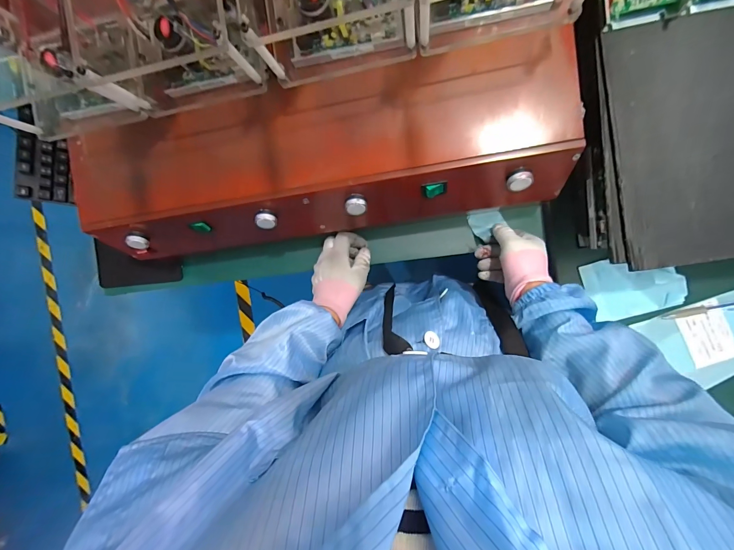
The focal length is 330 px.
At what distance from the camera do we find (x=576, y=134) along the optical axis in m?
0.358

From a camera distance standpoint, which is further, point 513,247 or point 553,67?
point 513,247

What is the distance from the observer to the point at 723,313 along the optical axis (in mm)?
480

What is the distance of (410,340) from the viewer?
1.244ft

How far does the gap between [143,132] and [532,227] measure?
0.563 m

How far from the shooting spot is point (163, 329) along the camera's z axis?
151.2 cm

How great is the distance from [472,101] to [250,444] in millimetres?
402

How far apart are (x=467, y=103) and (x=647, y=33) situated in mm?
199

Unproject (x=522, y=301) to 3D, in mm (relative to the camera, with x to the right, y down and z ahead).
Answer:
(191, 33, 409)

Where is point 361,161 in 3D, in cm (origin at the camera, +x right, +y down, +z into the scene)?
(-0.6, -13.5, 39.7)

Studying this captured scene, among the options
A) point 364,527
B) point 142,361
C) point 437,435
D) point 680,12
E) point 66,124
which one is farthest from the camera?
point 142,361

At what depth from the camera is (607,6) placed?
353mm

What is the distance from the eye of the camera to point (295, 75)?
38.6 centimetres

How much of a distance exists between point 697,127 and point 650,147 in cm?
4.7

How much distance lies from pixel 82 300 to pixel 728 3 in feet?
6.995

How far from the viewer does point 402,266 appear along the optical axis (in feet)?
4.105

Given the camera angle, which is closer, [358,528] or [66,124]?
[358,528]

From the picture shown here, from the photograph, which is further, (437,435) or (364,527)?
(437,435)

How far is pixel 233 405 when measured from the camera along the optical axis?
350 mm

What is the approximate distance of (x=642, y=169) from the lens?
37.0 cm

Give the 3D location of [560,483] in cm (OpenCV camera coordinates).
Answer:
(9.1, 9.9, 15.8)

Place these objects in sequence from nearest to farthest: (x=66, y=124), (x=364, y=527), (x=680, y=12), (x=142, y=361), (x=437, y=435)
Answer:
(x=364, y=527), (x=437, y=435), (x=680, y=12), (x=66, y=124), (x=142, y=361)

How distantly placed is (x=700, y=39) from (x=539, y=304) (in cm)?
32.0
